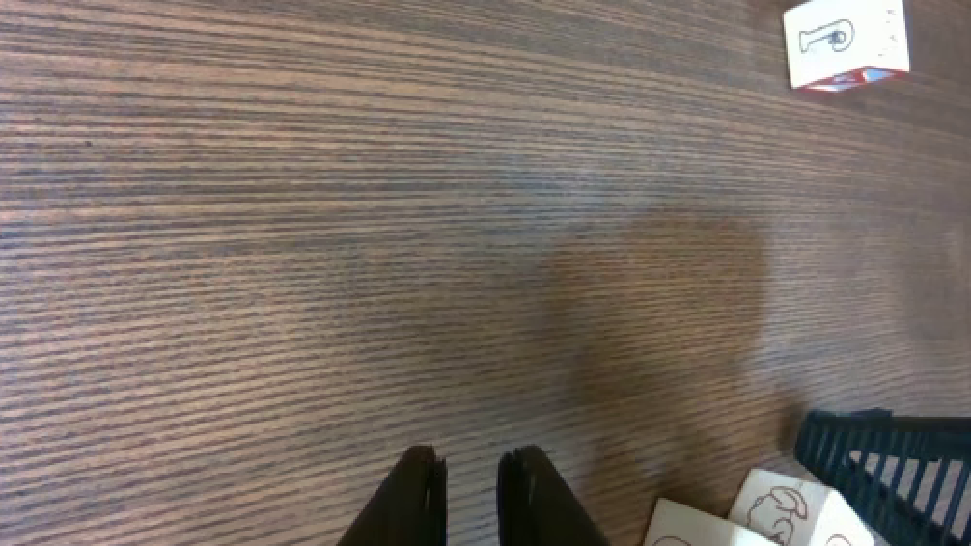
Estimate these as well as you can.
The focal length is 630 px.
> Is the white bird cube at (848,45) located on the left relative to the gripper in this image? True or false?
false
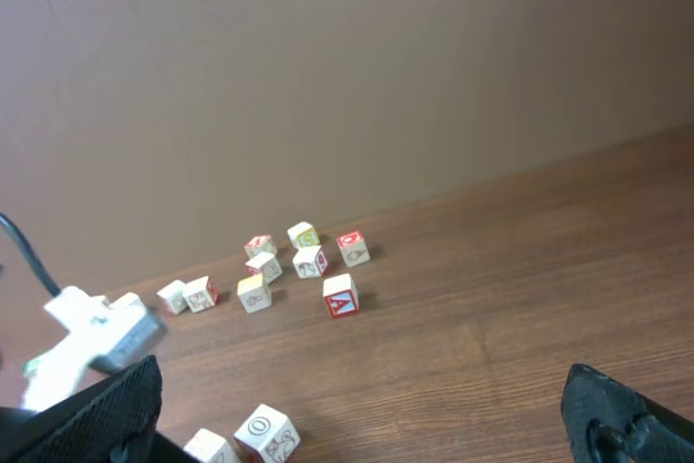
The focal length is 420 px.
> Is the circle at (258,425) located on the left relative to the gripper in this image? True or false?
true
